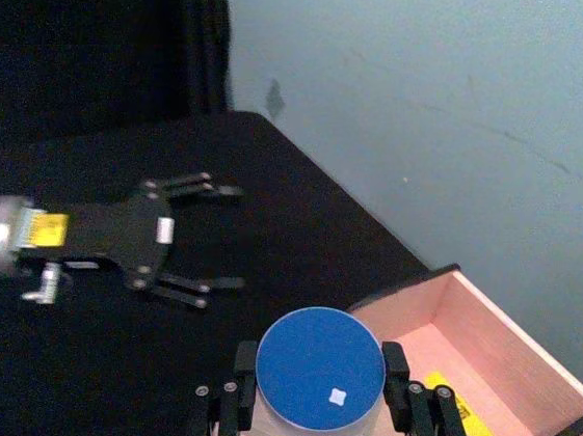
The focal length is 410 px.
Query: From where this photo was taken, how far away is point column 350, row 134, in centimetres? Tell me briefly.
Result: Estimated at 54.9 cm.
Query: depth from camera for point column 475, row 135
In centimetres, please. Tell me briefly.
Result: Roughly 37.3 cm.
Query: what depth is point column 122, row 15 at
In centimetres, please. Tell me briefly.
Result: Roughly 73.2 cm.
Query: Please give distance of point column 350, row 134 from point column 416, row 203. In centimetres, please. Answer in a sentence.
Result: It's about 14.0 cm.
Query: Next, the distance between point column 122, row 15 and point column 438, row 224. In centimetres, please. Tell me briefly.
Result: approx 65.4 cm
Query: Need depth of point column 416, row 203 from the camera. In centimetres, please. Tell me briefly.
Result: Somewhere near 47.0 cm.
Query: What's the camera-distance offset of point column 32, row 145 beyond point column 438, row 224, in centimetres? Answer in a sentence.
Result: My estimate is 20.3 cm.
